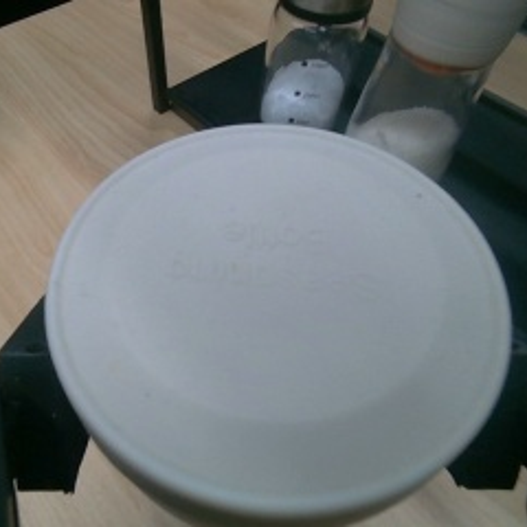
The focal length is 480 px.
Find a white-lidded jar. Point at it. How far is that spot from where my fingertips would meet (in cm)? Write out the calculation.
Where the fingertips would meet: pixel (237, 292), depth ~ 11.2 cm
White-lidded jar: pixel (451, 38), depth ~ 20.7 cm
Ahead = object depth - fingertip depth = 20.7 - 11.2 = 9.5 cm
Right of the fingertips ~ 10.1 cm
Down from the fingertips ~ -10.5 cm
Total distance = sqrt(ahead**2 + right**2 + down**2) = sqrt(9.5**2 + 10.1**2 + (-10.5)**2) = 17.4 cm
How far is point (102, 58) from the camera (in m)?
0.42
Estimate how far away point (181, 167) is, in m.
0.08
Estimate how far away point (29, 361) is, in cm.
7.1
